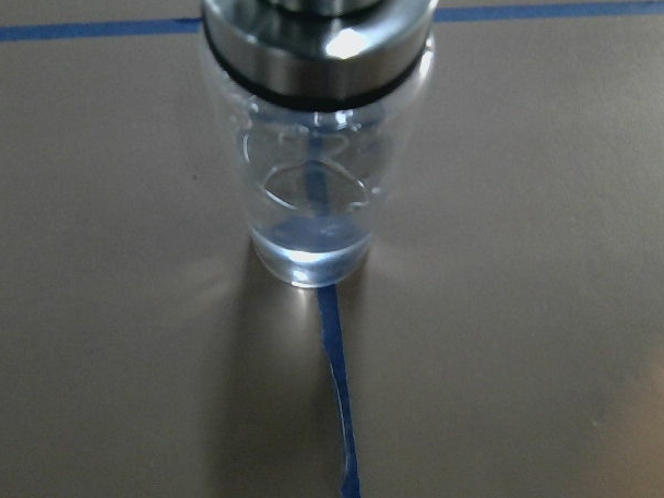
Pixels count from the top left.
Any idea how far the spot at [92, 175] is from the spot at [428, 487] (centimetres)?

22.6cm

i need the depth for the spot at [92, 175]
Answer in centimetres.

26.2cm

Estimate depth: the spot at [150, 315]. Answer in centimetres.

24.4cm

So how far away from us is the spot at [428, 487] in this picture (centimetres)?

23.0cm

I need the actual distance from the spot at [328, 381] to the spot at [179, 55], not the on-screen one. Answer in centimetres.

19.8cm

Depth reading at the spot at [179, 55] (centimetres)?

28.7cm

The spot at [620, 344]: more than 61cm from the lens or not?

no

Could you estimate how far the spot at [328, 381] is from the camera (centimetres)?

24.1cm

